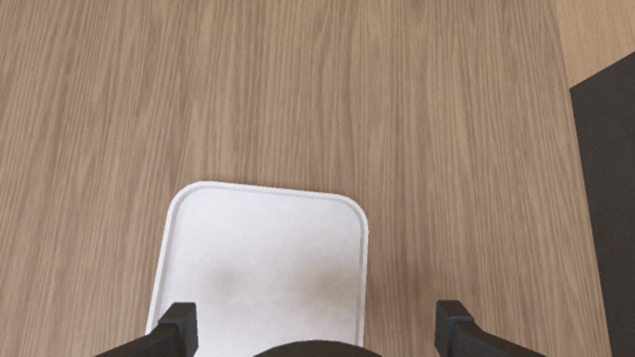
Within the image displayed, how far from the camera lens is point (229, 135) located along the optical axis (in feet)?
0.738

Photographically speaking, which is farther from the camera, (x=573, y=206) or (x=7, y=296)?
(x=573, y=206)

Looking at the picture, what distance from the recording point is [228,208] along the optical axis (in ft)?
0.694

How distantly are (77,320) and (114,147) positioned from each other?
103 millimetres

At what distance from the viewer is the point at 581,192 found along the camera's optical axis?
24.6cm

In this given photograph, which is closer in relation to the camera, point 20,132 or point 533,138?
point 20,132

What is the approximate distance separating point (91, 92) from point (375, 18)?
20.5 cm

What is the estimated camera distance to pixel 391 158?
23.5cm

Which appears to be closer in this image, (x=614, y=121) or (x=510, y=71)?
(x=510, y=71)

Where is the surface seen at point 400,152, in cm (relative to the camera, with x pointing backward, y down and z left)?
(-23.6, -1.8, -5.8)

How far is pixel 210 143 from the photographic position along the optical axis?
222 mm

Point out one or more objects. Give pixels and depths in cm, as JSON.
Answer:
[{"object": "tray", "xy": [263, 267], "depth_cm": 20.6}]

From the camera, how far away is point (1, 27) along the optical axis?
0.223m

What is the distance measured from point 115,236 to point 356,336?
15.5 cm

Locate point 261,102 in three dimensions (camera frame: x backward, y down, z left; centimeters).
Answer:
(-23.3, -5.2, 3.8)

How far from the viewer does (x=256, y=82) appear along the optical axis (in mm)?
235

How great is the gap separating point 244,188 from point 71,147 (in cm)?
11.2

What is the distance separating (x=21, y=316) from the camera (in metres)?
0.188
